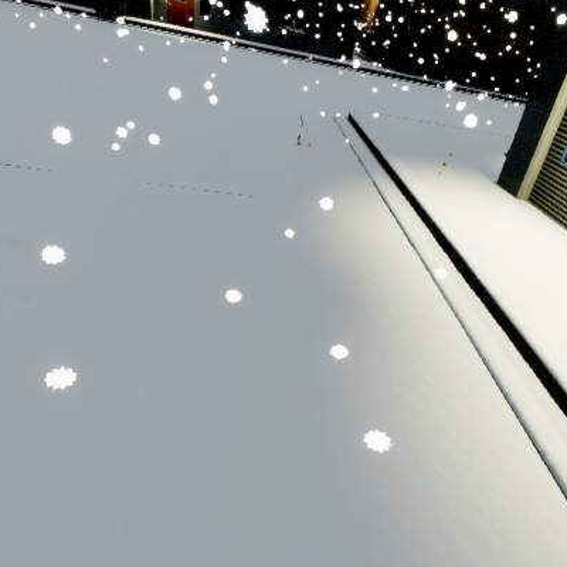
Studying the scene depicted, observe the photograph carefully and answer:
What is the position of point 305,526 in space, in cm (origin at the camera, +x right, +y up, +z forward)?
(13, -143, 254)

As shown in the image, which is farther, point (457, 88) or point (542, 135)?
point (457, 88)

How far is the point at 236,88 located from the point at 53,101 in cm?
658

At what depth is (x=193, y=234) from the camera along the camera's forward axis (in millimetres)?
5798

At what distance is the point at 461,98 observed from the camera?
84.1 feet

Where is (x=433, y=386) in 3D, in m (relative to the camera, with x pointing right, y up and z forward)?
(1.31, -0.90, 3.74)

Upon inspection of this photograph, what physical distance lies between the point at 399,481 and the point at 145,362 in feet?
6.98

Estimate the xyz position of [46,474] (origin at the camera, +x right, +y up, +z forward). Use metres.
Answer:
(-1.36, -1.12, 2.74)

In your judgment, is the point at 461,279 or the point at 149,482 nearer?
the point at 149,482

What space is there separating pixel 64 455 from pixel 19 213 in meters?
3.75

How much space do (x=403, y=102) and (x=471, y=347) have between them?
17809 mm

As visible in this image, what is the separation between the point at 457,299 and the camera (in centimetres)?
499

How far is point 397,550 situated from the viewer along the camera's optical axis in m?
2.43

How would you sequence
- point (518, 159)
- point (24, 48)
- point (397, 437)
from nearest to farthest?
point (397, 437)
point (518, 159)
point (24, 48)

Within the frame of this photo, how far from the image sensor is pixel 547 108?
7.78 metres

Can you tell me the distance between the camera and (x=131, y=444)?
297 cm

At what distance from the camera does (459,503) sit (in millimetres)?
2723

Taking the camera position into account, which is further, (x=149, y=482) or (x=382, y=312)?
(x=382, y=312)

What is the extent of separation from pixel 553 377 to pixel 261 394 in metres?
2.54

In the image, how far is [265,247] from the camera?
5.73 m

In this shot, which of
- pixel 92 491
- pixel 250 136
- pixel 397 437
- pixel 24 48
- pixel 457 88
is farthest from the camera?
pixel 457 88

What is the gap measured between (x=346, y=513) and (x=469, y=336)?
2513mm

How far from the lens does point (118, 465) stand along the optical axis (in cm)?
282
